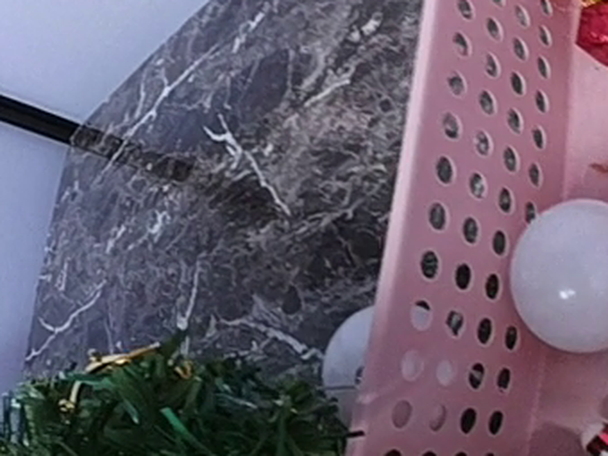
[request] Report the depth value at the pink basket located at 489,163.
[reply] 19.6 centimeters
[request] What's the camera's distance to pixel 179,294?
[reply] 45.6 centimeters
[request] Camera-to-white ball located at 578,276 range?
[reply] 16.7 centimeters
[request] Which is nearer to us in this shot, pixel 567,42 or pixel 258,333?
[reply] pixel 567,42
